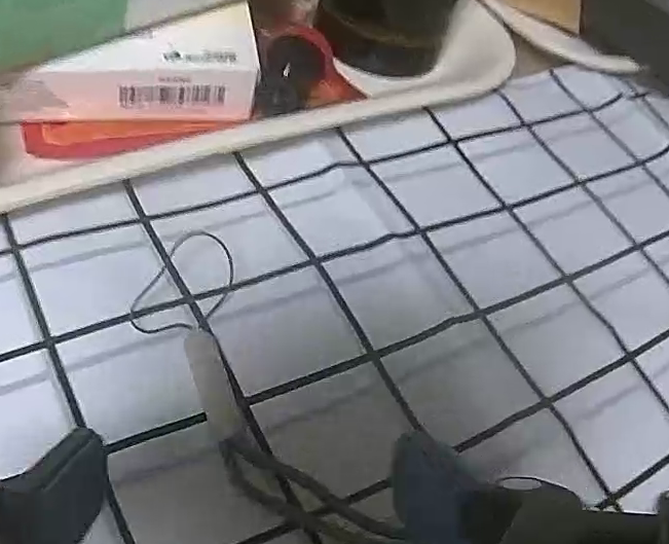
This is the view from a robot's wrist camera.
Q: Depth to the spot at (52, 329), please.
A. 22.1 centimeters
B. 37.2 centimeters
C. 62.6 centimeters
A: A
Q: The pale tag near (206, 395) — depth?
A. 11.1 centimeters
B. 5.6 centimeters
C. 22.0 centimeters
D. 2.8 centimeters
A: C
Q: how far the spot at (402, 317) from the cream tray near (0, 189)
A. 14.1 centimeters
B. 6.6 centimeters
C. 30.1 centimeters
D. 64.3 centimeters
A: A
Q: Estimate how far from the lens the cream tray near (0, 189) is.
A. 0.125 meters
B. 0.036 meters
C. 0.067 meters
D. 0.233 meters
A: D
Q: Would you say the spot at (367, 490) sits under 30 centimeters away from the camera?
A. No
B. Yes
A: B
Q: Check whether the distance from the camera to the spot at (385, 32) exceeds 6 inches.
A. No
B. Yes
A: B
